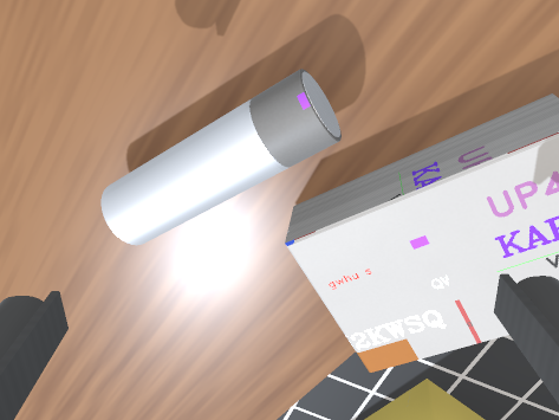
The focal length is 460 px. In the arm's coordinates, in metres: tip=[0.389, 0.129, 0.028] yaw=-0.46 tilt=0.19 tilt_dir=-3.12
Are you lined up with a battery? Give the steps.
Battery: at (222, 160)
Spot straight below the gripper: (305, 183)
Offset right in the picture ≈ -0.020 m
Offset up in the picture ≈ 0.017 m
Picture right, in the arm's axes = (cos(yaw), sin(yaw)) = (cos(-0.46), sin(-0.46)) = (0.896, -0.444)
Picture up, in the arm's axes = (-sin(yaw), cos(yaw)) = (0.444, 0.896)
Move = offset right · picture right + offset up · picture up = -0.020 · (0.896, -0.444) + 0.017 · (0.444, 0.896) = (-0.010, 0.024) m
New position = tip + move = (0.389, 0.129) + (-0.010, 0.024) = (0.379, 0.153) m
Length of the move = √((-0.010)² + 0.024²) = 0.026 m
Lined up (within 0.02 m)? 0.026 ≥ 0.02, so no
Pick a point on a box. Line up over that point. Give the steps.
Box: at (456, 233)
Spot straight below the gripper: (305, 183)
Offset right in the picture ≈ 0.039 m
Offset up in the picture ≈ -0.001 m
Picture right, in the arm's axes = (cos(yaw), sin(yaw)) = (cos(-0.46), sin(-0.46)) = (0.896, -0.444)
Picture up, in the arm's axes = (-sin(yaw), cos(yaw)) = (0.444, 0.896)
Move = offset right · picture right + offset up · picture up = 0.039 · (0.896, -0.444) + (-0.001) · (0.444, 0.896) = (0.035, -0.018) m
New position = tip + move = (0.389, 0.129) + (0.035, -0.018) = (0.424, 0.111) m
Length of the move = √(0.035² + (-0.018)²) = 0.039 m
Already lined up (within 0.02 m)? 0.039 ≥ 0.02, so no
